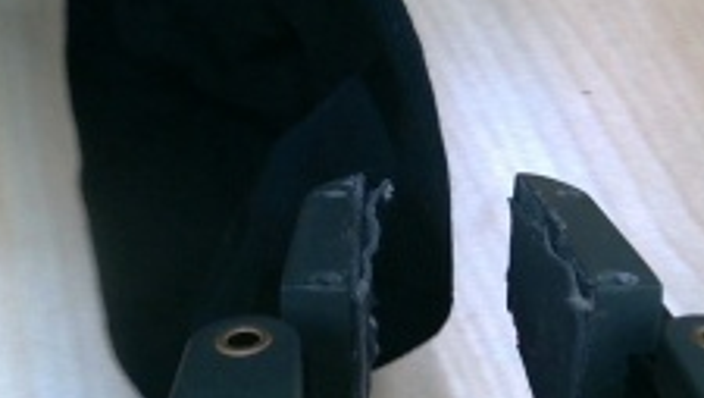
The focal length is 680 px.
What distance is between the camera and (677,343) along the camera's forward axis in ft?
0.227

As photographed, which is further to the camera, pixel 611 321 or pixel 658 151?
pixel 658 151

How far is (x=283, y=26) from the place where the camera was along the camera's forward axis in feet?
0.639

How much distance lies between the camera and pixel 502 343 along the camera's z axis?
16.6 cm

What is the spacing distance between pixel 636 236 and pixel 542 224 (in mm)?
94

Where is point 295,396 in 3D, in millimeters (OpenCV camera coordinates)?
(-5, 18, 62)

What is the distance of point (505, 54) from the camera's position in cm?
19.8

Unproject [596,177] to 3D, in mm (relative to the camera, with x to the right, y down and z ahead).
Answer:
(66, -6, 180)

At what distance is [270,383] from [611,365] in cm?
3.9

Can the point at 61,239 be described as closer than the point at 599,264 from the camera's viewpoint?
No

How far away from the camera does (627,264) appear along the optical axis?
76 millimetres

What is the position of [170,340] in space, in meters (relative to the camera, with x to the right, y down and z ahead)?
(-0.046, 0.036, 0.176)

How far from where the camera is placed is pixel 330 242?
0.080 metres

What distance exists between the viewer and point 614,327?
74mm

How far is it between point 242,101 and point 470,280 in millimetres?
82

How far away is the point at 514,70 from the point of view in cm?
19.5

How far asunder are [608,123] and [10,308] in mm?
170

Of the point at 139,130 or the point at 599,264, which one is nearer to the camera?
the point at 599,264

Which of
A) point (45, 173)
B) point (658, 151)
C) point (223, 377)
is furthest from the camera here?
point (45, 173)

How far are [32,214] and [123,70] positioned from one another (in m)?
0.051

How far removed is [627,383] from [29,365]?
6.12 inches

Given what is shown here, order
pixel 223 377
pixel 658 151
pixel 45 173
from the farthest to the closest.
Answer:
pixel 45 173
pixel 658 151
pixel 223 377

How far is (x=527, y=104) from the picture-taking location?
0.190m
